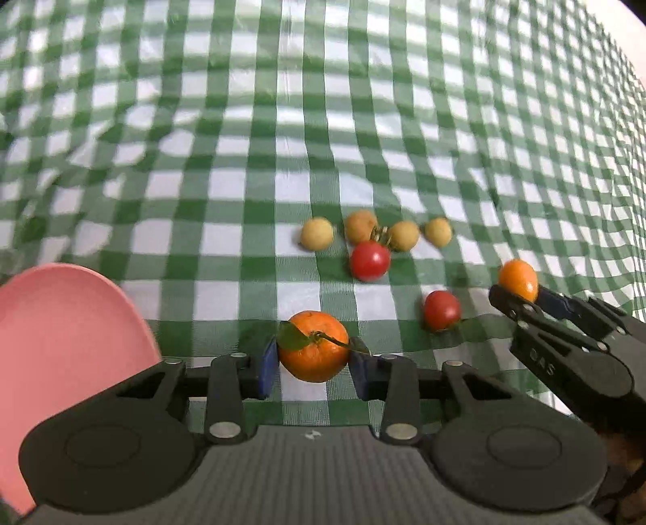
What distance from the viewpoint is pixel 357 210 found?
27.5cm

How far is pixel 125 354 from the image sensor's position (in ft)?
0.543

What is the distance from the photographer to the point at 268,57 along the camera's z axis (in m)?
0.310

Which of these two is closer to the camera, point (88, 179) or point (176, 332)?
point (176, 332)

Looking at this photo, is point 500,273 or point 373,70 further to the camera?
point 373,70

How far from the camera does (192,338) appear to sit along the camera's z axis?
19.3 cm

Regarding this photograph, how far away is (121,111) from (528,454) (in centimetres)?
43.0

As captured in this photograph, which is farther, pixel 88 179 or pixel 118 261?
pixel 88 179

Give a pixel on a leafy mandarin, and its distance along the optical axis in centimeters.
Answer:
(313,345), 12.8 centimeters

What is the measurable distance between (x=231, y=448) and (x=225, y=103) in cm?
36.6

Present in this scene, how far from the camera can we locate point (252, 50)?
301mm

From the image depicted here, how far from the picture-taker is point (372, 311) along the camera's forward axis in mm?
228

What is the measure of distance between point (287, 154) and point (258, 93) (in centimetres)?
11.4

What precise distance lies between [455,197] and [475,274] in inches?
4.02

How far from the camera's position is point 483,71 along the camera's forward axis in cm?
34.6

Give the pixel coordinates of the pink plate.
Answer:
[61,339]

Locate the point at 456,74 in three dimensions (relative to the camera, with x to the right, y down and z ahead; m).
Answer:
(0.213, -0.293, 0.346)

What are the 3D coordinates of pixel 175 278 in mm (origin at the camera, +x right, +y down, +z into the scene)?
(-108, 7, 212)

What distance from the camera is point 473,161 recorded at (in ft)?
1.132
